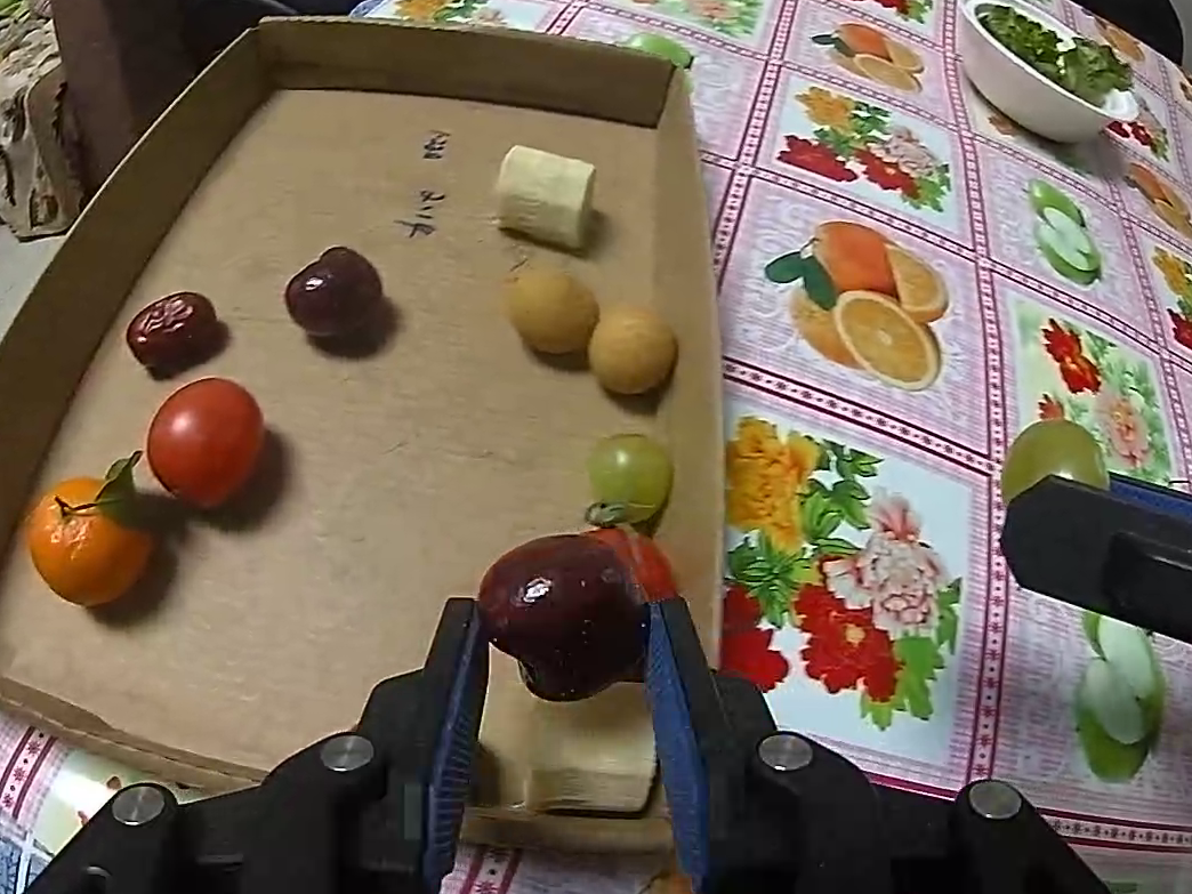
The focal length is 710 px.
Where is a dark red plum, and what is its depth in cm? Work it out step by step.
Position in the image: (562, 628)
Edges: (486, 633), (643, 602)
Apparent span = √((643 - 486)² + (633 - 602)²) = 160 px
Real span ≈ 2.7 cm
Depth = focal length · real span / apparent span = 710 · 2.7 / 160 = 12.0 cm
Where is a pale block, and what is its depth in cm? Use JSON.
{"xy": [588, 768], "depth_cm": 13.3}
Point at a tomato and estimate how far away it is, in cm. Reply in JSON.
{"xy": [206, 440], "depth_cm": 16.2}
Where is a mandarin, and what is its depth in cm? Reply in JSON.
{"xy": [91, 540], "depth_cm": 14.3}
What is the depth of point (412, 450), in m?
0.197
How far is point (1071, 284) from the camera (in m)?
0.282
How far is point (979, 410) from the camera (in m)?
0.234
